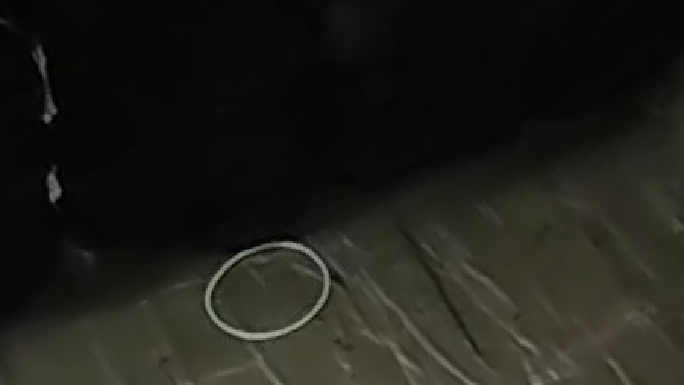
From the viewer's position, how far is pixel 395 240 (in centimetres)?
49.7

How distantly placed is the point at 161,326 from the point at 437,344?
0.395 feet

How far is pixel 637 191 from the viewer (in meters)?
0.513

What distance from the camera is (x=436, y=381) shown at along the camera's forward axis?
449 millimetres

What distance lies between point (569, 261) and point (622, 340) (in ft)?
0.150

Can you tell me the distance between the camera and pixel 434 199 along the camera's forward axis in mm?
509

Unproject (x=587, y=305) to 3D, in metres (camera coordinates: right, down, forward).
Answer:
(0.106, 0.049, 0.469)

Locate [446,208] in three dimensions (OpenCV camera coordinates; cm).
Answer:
(4.9, 0.8, 50.6)

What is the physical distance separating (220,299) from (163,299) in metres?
0.026

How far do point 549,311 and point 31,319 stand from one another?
0.749 ft

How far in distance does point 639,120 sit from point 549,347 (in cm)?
14.6

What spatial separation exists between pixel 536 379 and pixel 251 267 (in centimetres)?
13.6

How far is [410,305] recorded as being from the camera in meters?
0.475

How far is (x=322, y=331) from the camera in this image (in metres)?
0.468

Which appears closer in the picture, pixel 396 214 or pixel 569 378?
pixel 569 378

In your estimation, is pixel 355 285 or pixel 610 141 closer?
pixel 355 285

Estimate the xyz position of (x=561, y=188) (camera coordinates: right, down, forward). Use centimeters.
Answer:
(10.5, -0.2, 51.7)

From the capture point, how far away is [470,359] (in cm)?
45.5

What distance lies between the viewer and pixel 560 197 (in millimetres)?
512

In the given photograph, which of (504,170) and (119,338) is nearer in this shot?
(119,338)

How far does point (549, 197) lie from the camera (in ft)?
1.680
